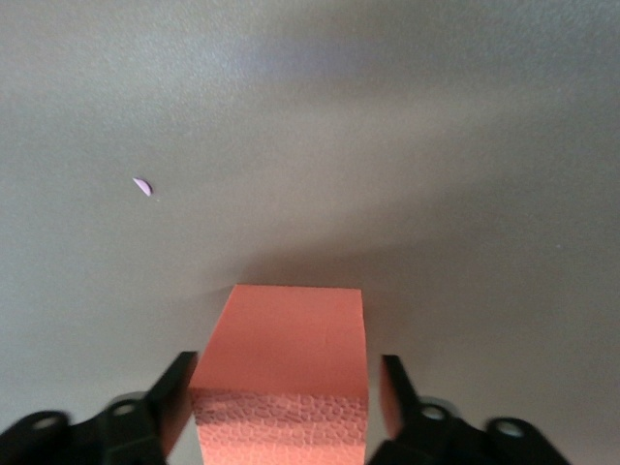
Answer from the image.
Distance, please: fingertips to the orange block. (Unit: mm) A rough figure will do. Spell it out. fifty-six millimetres
